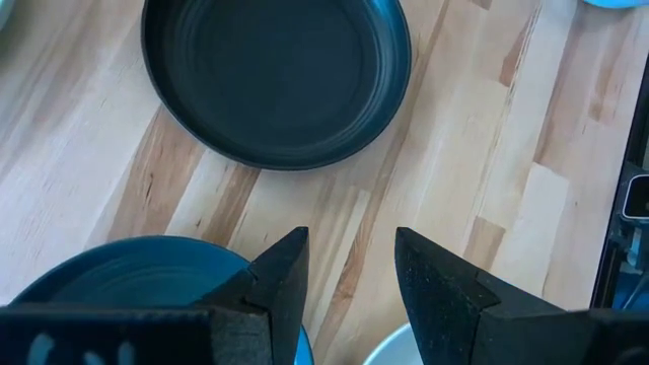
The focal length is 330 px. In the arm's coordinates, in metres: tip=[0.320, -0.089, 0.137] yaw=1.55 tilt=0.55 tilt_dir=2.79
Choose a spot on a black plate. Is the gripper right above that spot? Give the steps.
Black plate: pixel (280, 72)
Where the gripper would land: (302, 241)
Gap right in the picture ~ -0.021 m
Gap up in the picture ~ 0.132 m
Picture right, in the arm's axes = (cos(yaw), sin(yaw)) = (cos(1.55), sin(1.55)) = (0.021, 1.000)
Picture up, in the arm's axes = (-sin(yaw), cos(yaw)) = (-1.000, 0.021)
Move = gap right * picture right + gap up * picture up = -0.021 * (0.021, 1.000) + 0.132 * (-1.000, 0.021) = (-0.132, -0.018) m
Goal = tip + move = (0.320, -0.089) + (-0.132, -0.018) = (0.188, -0.107) m
Distance to move = sqrt((-0.132)**2 + (-0.018)**2) = 0.133 m
Lined up (within 0.02 m)? 0.133 >= 0.02, so no
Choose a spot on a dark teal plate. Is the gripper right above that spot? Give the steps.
Dark teal plate: pixel (158, 270)
Where the gripper would land: (302, 241)
Gap right in the picture ~ -0.099 m
Gap up in the picture ~ -0.020 m
Picture right, in the arm's axes = (cos(yaw), sin(yaw)) = (cos(1.55), sin(1.55)) = (0.021, 1.000)
Picture up, in the arm's axes = (-sin(yaw), cos(yaw)) = (-1.000, 0.021)
Move = gap right * picture right + gap up * picture up = -0.099 * (0.021, 1.000) + (-0.020) * (-1.000, 0.021) = (0.018, -0.099) m
Goal = tip + move = (0.320, -0.089) + (0.018, -0.099) = (0.338, -0.188) m
Distance to move = sqrt(0.018**2 + (-0.099)**2) = 0.101 m
Lined up (within 0.02 m)? 0.101 >= 0.02, so no
